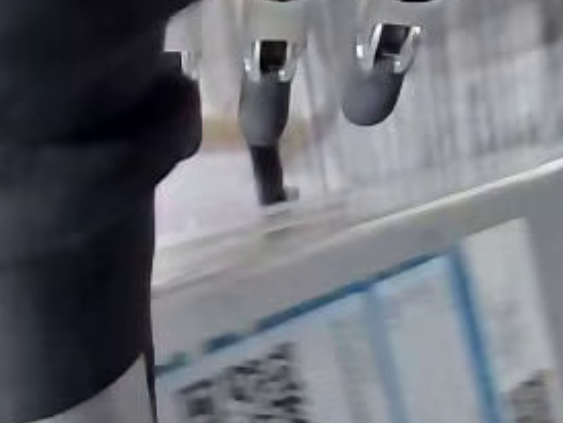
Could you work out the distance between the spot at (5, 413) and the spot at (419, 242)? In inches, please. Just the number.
5.4
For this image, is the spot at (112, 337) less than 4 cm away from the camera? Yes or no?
no
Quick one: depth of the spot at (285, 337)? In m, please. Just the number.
0.141
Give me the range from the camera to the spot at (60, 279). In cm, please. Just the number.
5.8
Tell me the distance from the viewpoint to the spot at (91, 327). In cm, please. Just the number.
6.3
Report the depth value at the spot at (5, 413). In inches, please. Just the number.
2.4
